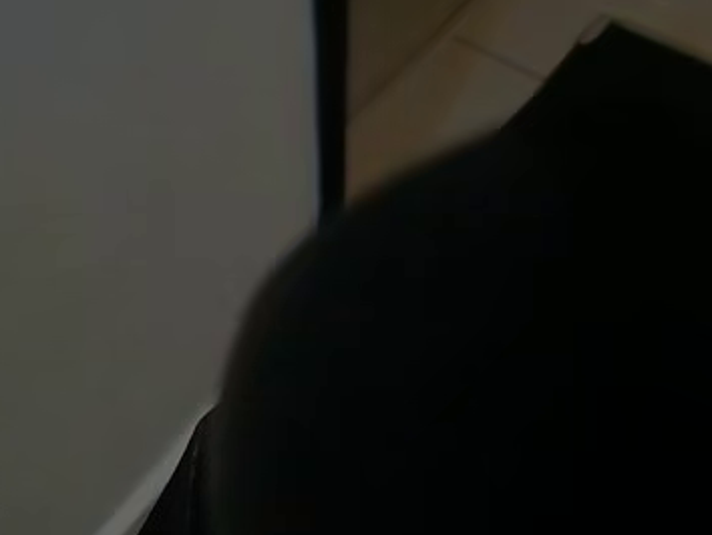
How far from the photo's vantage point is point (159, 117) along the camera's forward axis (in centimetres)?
39.0

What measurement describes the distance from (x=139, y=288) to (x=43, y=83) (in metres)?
0.172

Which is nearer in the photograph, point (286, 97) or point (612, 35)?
point (286, 97)

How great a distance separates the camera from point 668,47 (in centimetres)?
100.2

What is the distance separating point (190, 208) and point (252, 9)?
0.383ft

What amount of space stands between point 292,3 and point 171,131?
0.318 feet

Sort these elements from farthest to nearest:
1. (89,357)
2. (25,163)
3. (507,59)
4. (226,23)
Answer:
(507,59)
(89,357)
(226,23)
(25,163)

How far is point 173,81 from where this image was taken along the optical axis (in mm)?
384

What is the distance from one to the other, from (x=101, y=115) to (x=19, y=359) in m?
0.135

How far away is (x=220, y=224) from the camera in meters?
0.502

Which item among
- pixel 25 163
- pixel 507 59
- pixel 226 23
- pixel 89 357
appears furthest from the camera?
pixel 507 59

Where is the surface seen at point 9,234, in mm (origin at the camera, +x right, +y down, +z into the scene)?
(-151, -14, 342)

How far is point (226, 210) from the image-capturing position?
49.9cm

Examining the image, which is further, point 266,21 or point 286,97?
point 286,97

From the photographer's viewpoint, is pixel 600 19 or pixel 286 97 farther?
pixel 600 19

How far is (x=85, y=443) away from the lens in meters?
0.510

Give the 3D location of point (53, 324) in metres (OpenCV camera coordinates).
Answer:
(-0.157, 0.030, 0.408)

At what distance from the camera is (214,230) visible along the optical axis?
0.501 meters

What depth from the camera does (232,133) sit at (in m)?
0.455

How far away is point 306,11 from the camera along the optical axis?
45.0 centimetres

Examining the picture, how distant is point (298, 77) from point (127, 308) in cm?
16.9

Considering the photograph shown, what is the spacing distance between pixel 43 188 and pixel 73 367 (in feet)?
0.453

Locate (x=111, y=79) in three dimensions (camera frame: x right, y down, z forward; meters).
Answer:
(-0.106, -0.081, 0.346)
